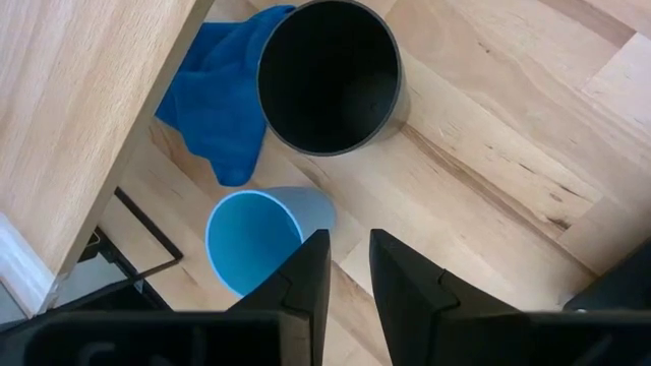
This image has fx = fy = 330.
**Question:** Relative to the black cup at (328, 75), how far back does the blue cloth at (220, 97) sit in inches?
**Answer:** 2.9 in.

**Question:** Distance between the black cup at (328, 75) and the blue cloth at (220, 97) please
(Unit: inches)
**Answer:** 4.9 in.

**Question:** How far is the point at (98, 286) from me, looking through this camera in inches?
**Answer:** 16.9 in.

